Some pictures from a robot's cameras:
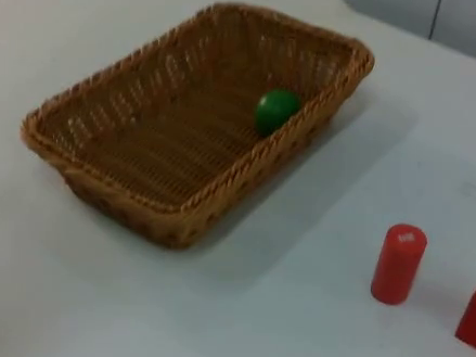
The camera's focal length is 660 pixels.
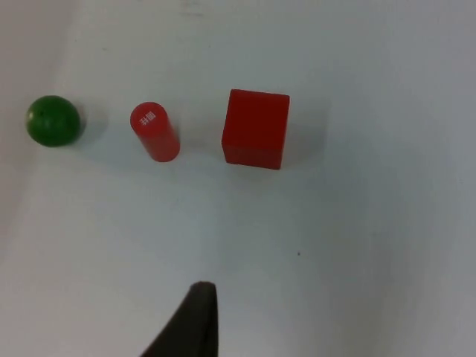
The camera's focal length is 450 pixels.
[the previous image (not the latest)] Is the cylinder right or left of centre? Right.
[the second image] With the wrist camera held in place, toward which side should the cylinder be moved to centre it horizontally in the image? Right.
